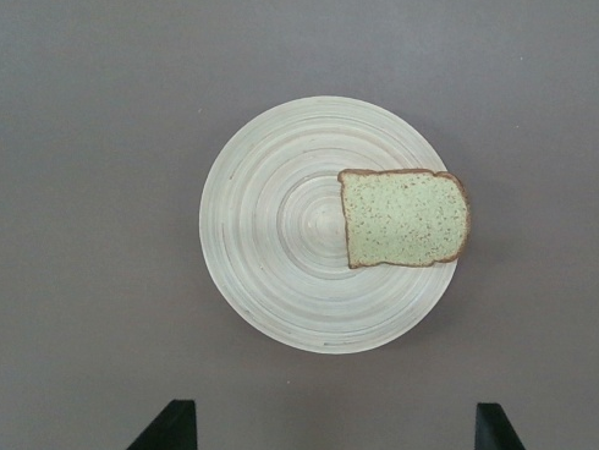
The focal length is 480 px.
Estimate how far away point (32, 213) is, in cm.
58.3
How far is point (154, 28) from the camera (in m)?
0.530
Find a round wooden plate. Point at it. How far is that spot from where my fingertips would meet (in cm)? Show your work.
Where the fingertips would meet: pixel (338, 411), depth ≈ 16.4 cm
Round wooden plate: pixel (280, 229), depth ≈ 56.6 cm
Ahead = object depth − fingertip depth = 56.6 − 16.4 = 40.2 cm
Right of the fingertips ≈ -9.4 cm
Down from the fingertips ≈ -6.6 cm
Straight-line distance = √(ahead² + right² + down²) = √(40.2² + (-9.4)² + (-6.6)²) = 41.8 cm
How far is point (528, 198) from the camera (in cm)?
56.1
